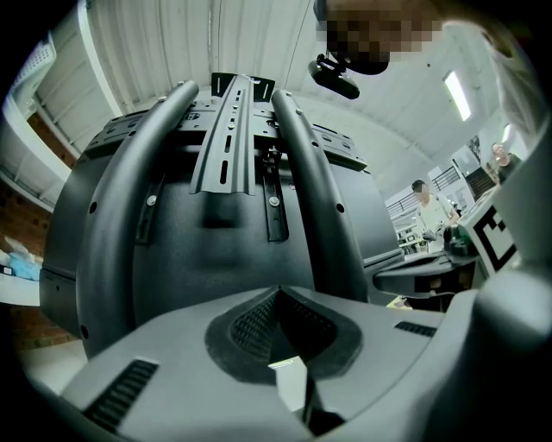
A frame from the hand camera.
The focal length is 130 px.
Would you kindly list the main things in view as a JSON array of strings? ["gripper", "dark flat panel", "metal rail with slots", "dark tubes", "people", "white ceiling", "ceiling light", "black-and-white square marker"]
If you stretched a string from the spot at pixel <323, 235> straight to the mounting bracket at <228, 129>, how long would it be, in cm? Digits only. 21
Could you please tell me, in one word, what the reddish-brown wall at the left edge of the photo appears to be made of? Brick
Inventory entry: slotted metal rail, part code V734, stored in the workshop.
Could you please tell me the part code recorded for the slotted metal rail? Part code V734
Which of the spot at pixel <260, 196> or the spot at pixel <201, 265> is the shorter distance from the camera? spot at pixel <201, 265>
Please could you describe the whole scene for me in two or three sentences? A wide-angle view from a gripper shows a dark panel with two long dark tubes and a slotted metal rail in front of it. The space is an indoor room with a white ribbed ceiling and a bright light. Some people are visible toward the top and right of the photo.
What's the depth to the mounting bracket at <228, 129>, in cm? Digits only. 18
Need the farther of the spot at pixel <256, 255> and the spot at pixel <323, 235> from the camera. spot at pixel <256, 255>
